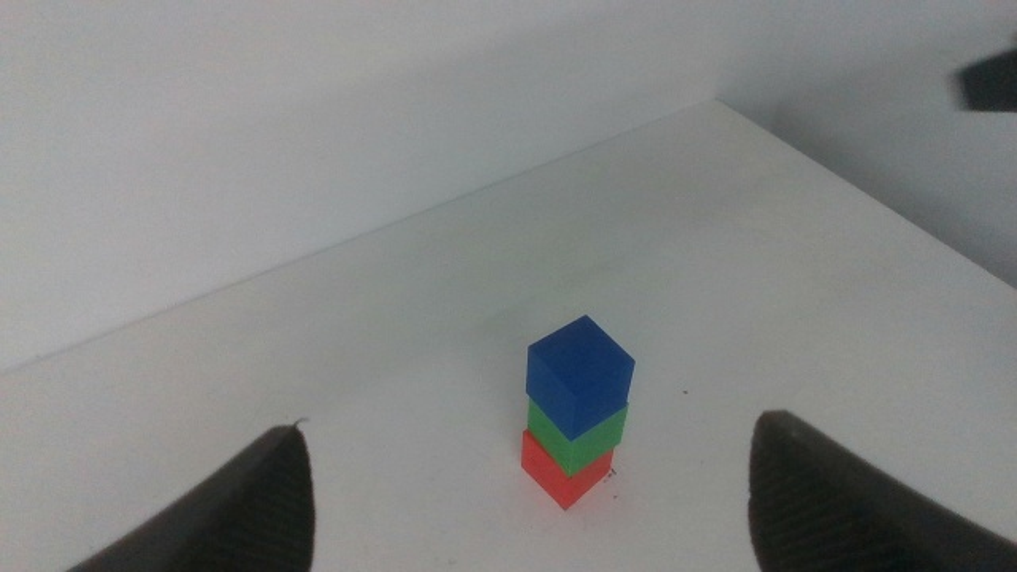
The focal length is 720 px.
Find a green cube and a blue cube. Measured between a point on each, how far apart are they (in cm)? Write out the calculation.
Green cube: at (574, 453), depth ≈ 48.9 cm
Blue cube: at (580, 366), depth ≈ 45.3 cm
Gap across the image ≈ 6.3 cm
Depth gap = 48.9 − 45.3 = 3.6 cm
Straight-line distance = √(gap across the image² + depth gap²) = √(6.3² + 3.6²) = 7.3 cm
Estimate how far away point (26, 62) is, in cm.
49.5
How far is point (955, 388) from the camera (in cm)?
61.0
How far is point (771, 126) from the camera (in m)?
1.100
